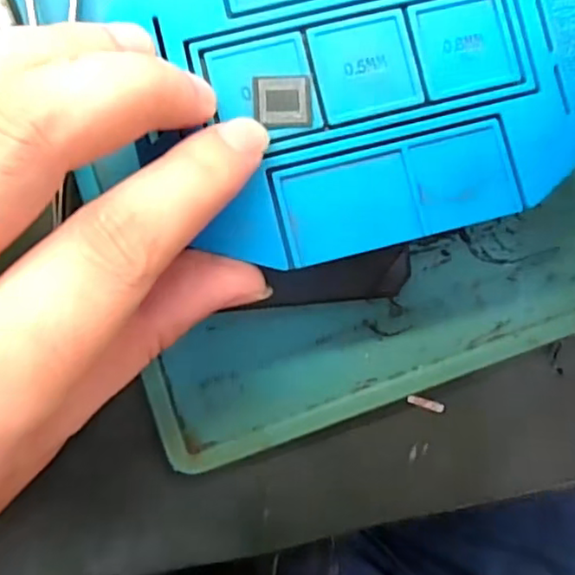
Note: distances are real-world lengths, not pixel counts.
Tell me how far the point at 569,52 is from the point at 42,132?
0.422ft

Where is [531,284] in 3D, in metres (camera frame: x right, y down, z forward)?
(0.068, -0.002, 0.178)

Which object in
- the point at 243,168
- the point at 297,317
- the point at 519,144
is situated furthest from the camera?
the point at 297,317

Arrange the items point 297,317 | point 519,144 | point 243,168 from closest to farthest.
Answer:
point 243,168
point 519,144
point 297,317

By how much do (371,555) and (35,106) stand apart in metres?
0.386

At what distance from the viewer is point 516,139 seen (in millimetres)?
151

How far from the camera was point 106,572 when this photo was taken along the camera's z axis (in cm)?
17.7

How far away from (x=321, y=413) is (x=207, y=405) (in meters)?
0.031

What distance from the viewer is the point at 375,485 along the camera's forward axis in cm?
18.3

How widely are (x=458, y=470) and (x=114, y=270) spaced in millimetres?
121

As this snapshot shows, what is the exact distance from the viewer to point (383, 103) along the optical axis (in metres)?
0.147

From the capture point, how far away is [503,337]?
0.585 feet

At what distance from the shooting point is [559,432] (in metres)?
0.186

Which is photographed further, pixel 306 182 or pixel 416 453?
pixel 416 453

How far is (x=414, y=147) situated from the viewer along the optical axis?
0.149 meters

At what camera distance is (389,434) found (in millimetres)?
181

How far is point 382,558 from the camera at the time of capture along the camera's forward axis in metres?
0.419

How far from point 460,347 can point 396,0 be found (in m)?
0.094

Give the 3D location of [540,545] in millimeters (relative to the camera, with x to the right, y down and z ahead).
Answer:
(163, 163, 443)

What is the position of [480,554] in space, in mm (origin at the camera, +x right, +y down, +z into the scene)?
(123, 167, 438)

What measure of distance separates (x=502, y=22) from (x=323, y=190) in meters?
0.062

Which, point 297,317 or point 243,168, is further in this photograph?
point 297,317

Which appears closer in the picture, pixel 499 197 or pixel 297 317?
pixel 499 197
